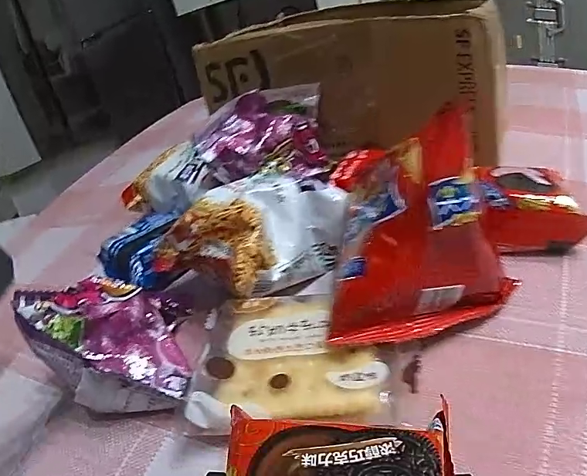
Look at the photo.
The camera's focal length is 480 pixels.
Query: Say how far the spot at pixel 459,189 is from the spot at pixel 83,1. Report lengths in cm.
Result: 299.3
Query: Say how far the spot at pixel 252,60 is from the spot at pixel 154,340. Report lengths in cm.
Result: 23.6
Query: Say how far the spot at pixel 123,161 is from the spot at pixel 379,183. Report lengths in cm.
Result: 50.0
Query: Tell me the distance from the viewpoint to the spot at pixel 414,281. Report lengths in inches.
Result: 7.4
